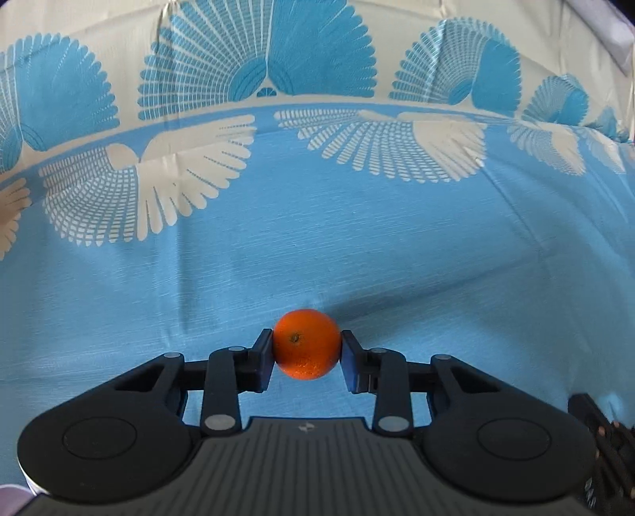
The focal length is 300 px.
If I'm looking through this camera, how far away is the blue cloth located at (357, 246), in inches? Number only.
8.6
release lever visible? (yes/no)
no
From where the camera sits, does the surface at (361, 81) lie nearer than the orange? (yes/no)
no
